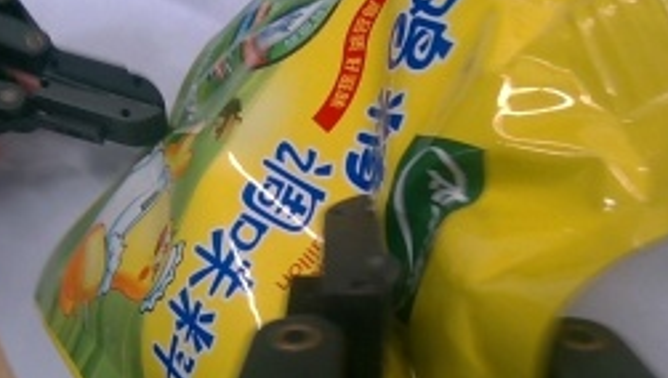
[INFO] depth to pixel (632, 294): 4.8 inches.
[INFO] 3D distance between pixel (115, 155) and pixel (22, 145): 2.4 inches.
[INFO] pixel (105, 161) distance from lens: 9.1 inches.
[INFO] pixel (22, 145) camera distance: 10.2 inches.
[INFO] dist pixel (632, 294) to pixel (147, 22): 9.0 inches.
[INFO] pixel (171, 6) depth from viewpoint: 10.4 inches.
